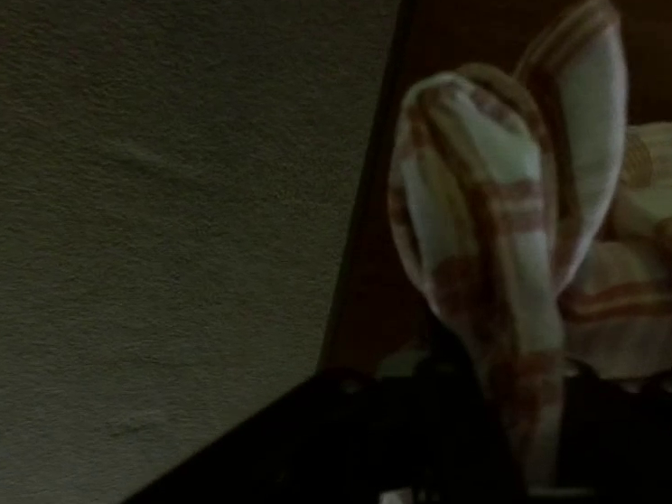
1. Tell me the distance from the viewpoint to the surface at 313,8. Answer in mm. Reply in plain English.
Looks like 955 millimetres.
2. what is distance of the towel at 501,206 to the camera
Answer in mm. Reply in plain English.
Around 125 millimetres.
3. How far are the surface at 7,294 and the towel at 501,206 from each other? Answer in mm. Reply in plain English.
About 1109 millimetres, straight-line.
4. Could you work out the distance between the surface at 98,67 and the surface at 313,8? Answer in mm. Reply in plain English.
Estimated: 315 millimetres.
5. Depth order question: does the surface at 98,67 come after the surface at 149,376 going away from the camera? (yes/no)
no
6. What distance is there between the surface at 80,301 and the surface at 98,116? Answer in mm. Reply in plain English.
Just about 318 millimetres.
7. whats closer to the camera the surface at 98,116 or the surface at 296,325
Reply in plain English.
the surface at 98,116
